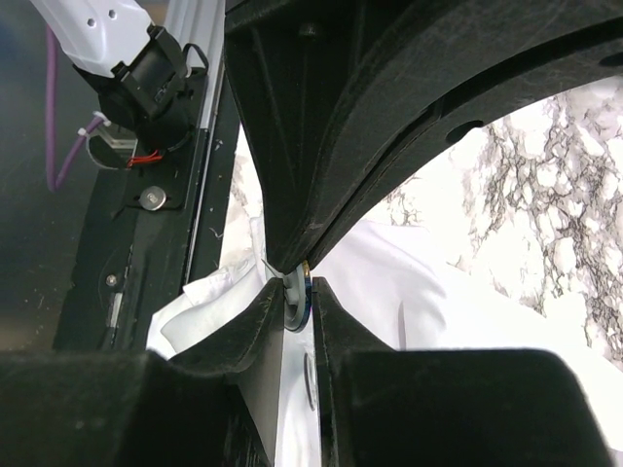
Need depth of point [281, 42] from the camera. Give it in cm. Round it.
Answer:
Depth: 10 centimetres.
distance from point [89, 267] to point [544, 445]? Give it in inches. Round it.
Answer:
They're about 19 inches apart.
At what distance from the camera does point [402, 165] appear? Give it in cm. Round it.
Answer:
It's about 10 centimetres away.
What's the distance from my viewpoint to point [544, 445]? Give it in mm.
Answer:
Depth: 29 millimetres.
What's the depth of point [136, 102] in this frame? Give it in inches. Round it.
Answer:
The depth is 14 inches.
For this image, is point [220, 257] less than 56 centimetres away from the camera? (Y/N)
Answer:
Y
